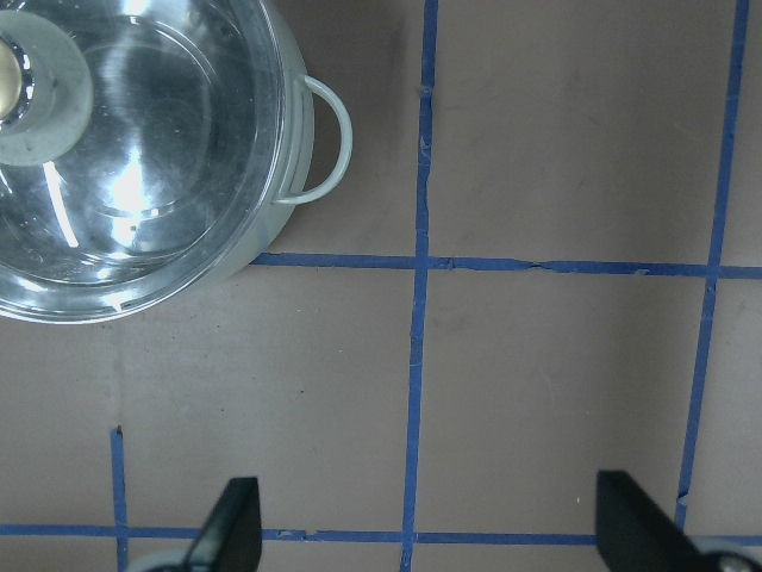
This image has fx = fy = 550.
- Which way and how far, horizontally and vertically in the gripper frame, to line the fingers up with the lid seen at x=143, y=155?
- Left: 167 mm, up: 119 mm.
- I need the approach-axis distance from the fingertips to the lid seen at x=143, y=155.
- Approximately 209 mm.
